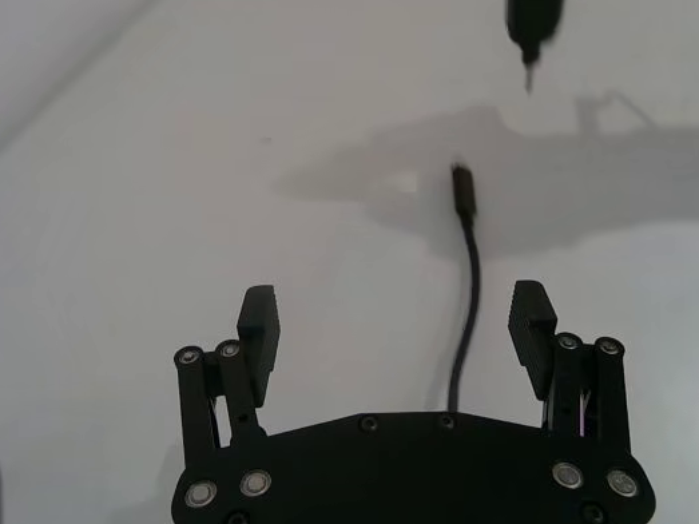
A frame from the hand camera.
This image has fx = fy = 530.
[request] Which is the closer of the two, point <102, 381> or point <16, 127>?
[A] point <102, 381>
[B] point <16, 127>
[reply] A
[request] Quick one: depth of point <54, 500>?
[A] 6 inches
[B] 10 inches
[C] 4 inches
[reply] B
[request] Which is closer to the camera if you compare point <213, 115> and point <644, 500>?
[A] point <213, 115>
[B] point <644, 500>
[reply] B
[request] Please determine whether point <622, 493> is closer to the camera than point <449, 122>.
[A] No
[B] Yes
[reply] B
